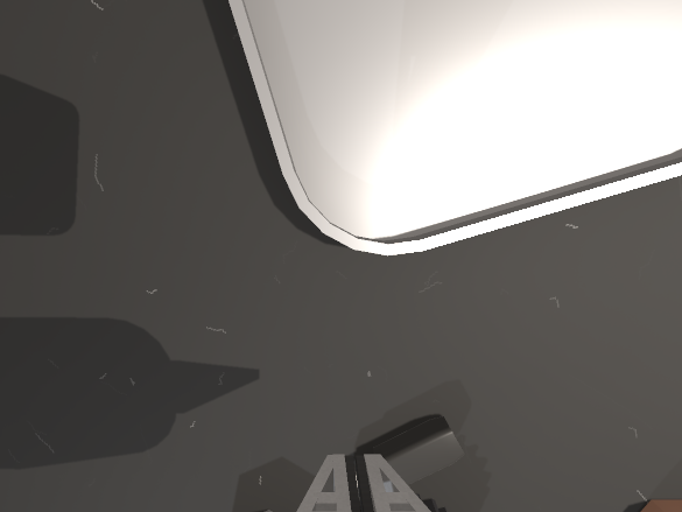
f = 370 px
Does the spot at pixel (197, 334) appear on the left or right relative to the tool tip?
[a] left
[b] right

a

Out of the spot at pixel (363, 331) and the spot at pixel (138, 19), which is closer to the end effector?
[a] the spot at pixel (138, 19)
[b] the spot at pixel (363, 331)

b

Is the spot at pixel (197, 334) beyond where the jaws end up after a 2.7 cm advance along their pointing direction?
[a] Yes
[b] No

a

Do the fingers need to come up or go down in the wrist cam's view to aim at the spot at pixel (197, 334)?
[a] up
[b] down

a

